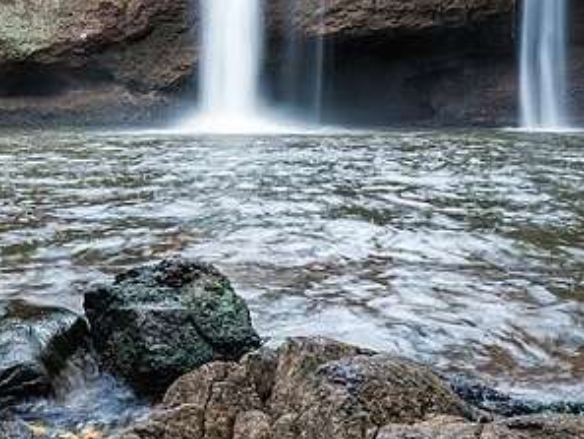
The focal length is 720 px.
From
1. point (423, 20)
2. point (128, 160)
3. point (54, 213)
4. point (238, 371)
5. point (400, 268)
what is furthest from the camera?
point (423, 20)

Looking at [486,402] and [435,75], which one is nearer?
[486,402]

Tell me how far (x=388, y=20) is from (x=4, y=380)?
14862 mm

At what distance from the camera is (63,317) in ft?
9.13

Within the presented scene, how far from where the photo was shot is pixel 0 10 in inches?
599

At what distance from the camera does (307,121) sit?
17.4m

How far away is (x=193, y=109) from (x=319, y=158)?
8.25 meters

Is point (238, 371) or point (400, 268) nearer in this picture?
point (238, 371)

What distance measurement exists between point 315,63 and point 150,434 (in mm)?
16030

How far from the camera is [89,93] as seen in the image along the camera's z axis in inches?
636

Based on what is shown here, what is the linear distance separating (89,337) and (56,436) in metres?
0.71

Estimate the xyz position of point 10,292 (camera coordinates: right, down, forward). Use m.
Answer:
(-1.34, 0.35, 3.33)

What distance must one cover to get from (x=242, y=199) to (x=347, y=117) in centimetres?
1261

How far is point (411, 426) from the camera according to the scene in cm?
134

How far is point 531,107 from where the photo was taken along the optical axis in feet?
54.1

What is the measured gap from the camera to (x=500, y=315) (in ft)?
10.4

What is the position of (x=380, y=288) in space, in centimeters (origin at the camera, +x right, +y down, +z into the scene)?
(41, 32, 351)

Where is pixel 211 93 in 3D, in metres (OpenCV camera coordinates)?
(-1.91, -2.96, 16.66)

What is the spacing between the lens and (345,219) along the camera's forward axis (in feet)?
16.5

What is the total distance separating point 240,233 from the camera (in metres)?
4.54

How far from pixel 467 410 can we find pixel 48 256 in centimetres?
289

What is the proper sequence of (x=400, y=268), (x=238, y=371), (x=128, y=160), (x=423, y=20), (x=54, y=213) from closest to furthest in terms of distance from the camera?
(x=238, y=371), (x=400, y=268), (x=54, y=213), (x=128, y=160), (x=423, y=20)

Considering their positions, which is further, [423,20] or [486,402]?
[423,20]
